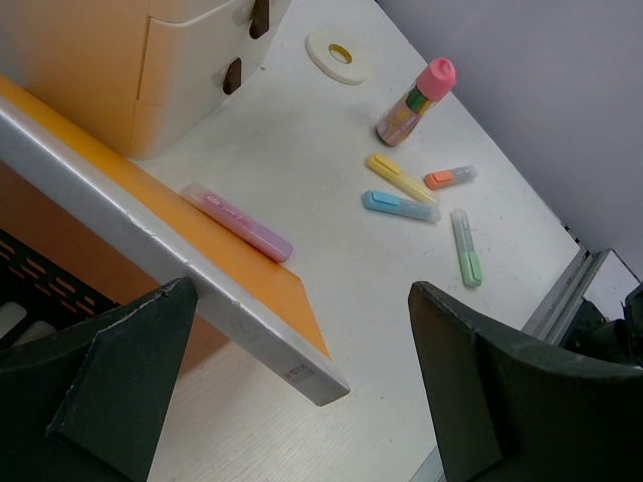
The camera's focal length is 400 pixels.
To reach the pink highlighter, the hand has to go left.
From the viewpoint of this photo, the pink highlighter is 38.1 cm away.
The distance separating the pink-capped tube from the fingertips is 43.6 cm.
